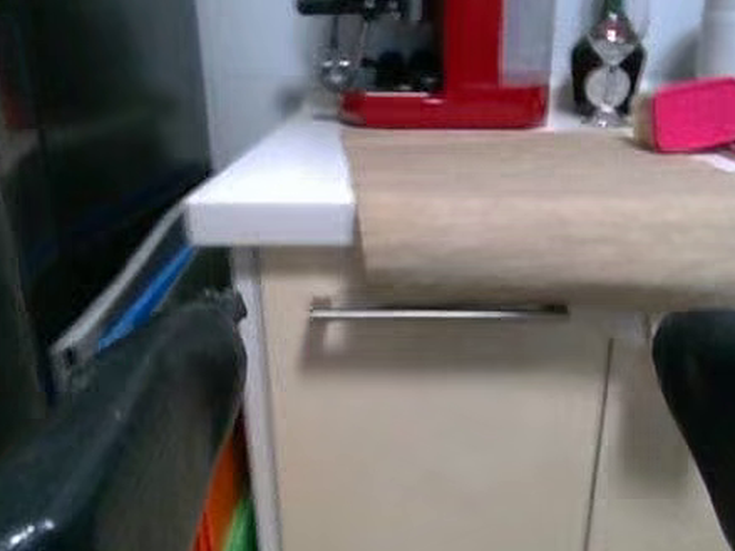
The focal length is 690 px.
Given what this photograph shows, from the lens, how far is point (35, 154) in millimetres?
495

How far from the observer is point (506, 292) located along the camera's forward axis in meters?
0.467

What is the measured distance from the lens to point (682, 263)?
0.450 meters

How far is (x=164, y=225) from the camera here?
0.700 m

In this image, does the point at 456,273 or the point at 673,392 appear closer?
the point at 673,392

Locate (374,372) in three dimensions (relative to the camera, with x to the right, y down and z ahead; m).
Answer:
(0.006, 0.077, 0.549)

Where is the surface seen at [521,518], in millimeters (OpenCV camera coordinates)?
(136, 214, 600)

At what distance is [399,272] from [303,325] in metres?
0.107

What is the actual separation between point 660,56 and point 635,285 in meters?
0.600

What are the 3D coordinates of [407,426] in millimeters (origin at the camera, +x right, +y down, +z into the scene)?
(34, 125, 568)

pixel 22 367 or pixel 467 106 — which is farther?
pixel 467 106

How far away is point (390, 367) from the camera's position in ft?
1.792

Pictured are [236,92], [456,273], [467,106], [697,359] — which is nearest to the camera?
[697,359]

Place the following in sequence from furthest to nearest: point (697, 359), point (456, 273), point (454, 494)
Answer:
1. point (454, 494)
2. point (456, 273)
3. point (697, 359)

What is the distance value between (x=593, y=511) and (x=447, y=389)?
18.1 cm

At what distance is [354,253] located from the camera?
0.506 meters

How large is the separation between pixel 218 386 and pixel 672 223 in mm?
432

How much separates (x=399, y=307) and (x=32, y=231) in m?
0.266

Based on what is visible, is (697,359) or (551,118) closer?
(697,359)

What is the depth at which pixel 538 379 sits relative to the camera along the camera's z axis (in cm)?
54.3

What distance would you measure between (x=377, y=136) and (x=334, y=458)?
13.63 inches

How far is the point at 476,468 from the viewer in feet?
1.907

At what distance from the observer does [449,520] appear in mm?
604
